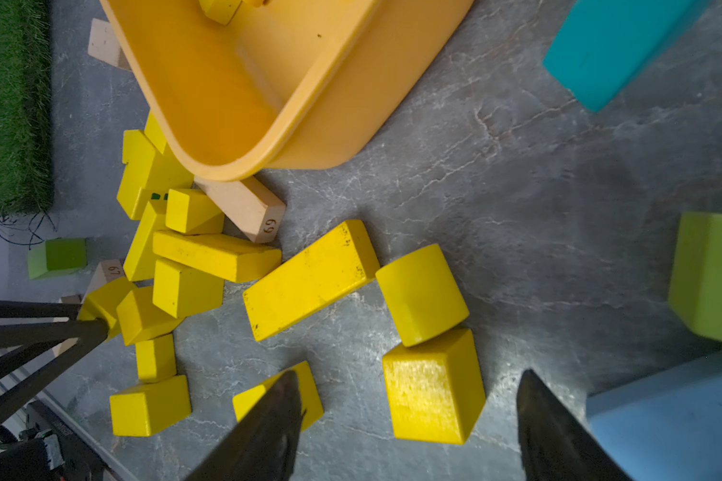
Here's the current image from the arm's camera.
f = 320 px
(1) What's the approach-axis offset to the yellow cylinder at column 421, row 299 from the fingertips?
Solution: Still 3.5 centimeters.
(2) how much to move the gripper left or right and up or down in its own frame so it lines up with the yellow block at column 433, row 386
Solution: Move the gripper 1.0 centimeters to the right and 2.0 centimeters down.
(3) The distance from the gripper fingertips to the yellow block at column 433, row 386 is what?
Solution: 2.8 centimeters.
